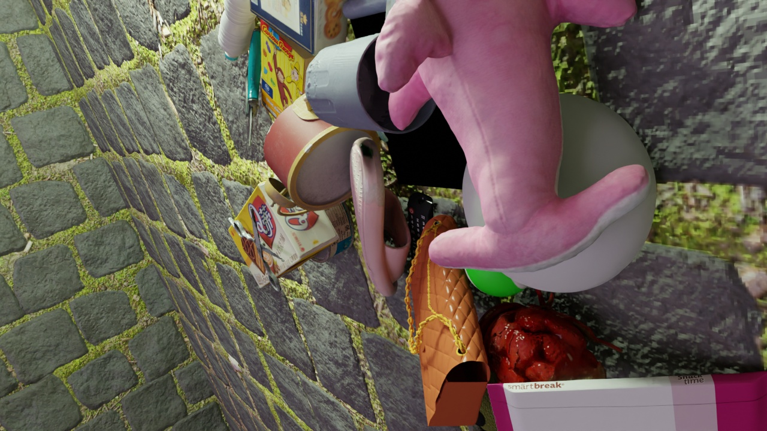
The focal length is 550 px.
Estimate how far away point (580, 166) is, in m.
0.379
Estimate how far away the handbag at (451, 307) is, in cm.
52.8
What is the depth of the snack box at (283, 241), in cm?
77.7
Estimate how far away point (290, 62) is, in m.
0.647
